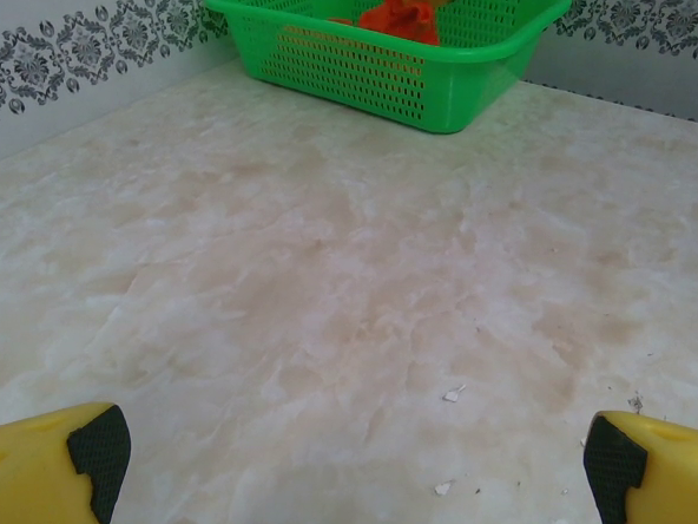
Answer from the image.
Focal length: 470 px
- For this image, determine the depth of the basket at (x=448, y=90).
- 422 mm
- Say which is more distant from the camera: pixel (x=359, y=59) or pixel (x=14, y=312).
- Pixel (x=359, y=59)
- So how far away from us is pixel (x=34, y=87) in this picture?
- 461 mm
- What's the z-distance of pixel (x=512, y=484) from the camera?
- 225 mm
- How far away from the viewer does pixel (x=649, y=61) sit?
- 537 mm
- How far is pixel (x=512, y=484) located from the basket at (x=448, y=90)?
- 331 mm
